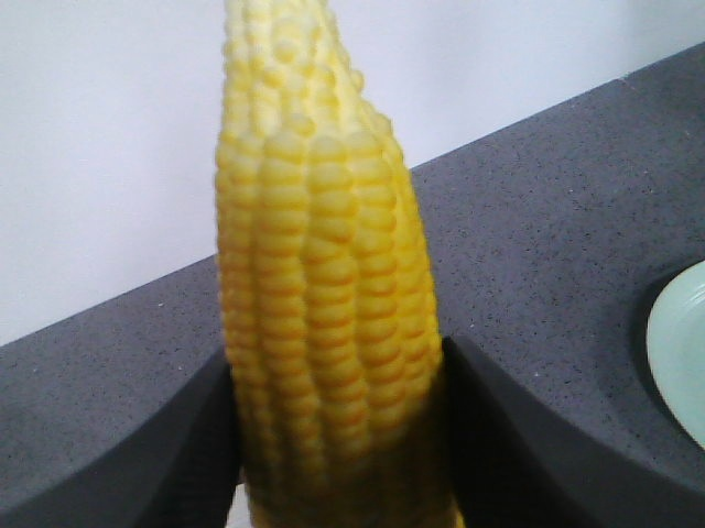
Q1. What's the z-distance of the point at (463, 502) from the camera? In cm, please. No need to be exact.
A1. 10

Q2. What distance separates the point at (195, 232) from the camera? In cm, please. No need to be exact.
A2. 56

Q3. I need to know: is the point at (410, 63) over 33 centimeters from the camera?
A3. Yes.

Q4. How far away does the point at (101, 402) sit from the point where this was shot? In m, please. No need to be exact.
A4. 0.52

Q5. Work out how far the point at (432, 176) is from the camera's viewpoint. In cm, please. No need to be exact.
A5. 59

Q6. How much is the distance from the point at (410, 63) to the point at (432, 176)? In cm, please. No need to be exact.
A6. 13

